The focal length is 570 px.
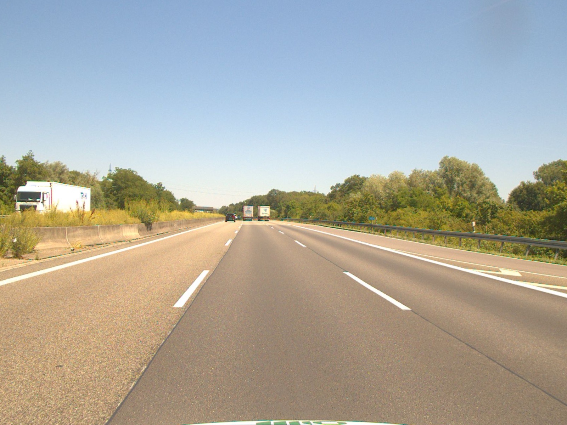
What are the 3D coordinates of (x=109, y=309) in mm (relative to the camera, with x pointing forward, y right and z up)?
(8840, -2698, -1435)

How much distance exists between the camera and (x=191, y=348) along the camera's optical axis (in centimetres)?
640

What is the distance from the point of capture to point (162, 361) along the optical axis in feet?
19.1

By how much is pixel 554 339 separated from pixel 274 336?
11.5 ft

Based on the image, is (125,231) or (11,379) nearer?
(11,379)

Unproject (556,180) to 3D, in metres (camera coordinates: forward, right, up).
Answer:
(31.81, 15.02, 1.70)

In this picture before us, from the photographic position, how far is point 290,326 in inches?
306

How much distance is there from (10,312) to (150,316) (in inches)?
84.1

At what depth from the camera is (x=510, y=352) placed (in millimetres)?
6484

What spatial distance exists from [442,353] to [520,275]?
10.2m

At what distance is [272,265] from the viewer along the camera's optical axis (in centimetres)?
1692

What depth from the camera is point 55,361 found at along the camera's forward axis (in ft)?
18.8

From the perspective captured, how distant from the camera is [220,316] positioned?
8.50 metres

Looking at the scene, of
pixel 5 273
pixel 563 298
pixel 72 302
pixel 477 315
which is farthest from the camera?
pixel 5 273

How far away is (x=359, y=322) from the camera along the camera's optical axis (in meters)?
8.12

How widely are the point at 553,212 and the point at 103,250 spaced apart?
23142mm

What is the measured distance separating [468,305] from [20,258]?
1330 cm

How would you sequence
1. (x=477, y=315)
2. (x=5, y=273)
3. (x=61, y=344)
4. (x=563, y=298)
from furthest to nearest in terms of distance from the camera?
(x=5, y=273) > (x=563, y=298) > (x=477, y=315) > (x=61, y=344)

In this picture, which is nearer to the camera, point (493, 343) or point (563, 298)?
point (493, 343)

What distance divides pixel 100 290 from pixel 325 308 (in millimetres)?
4444

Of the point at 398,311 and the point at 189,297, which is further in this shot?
the point at 189,297

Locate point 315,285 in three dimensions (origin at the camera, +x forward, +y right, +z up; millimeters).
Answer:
(12226, 675, -1477)

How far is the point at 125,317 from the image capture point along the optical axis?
8161 mm
